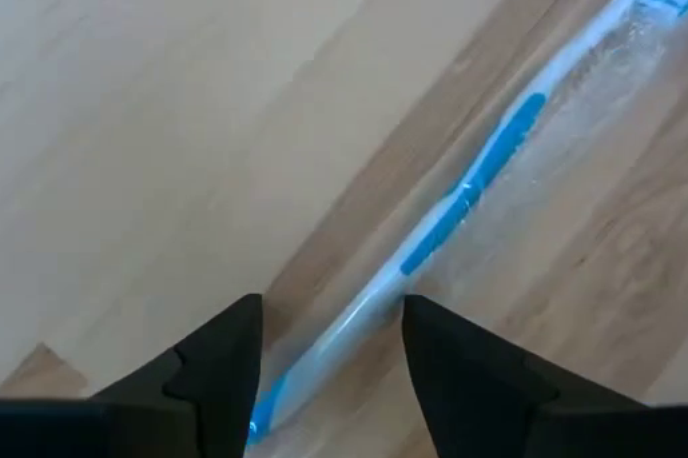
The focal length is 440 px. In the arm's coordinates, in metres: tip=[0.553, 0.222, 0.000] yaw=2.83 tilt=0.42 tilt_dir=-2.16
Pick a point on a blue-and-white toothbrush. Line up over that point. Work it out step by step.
Blue-and-white toothbrush: at (473, 190)
Spot straight below the gripper: (332, 310)
Offset right in the picture ≈ 0.038 m
Offset up in the picture ≈ 0.031 m
Picture right, in the arm's axes = (cos(yaw), sin(yaw)) = (cos(2.83), sin(2.83)) = (-0.952, 0.307)
Picture up, in the arm's axes = (-sin(yaw), cos(yaw)) = (-0.307, -0.952)
Move = offset right × picture right + offset up × picture up = 0.038 × (-0.952, 0.307) + 0.031 × (-0.307, -0.952) = (-0.046, -0.018) m
Goal = tip + move = (0.553, 0.222) + (-0.046, -0.018) = (0.507, 0.204) m
Length of the move = √((-0.046)² + (-0.018)²) = 0.049 m
Lined up already (within 0.02 m)? 0.049 ≥ 0.02, so no
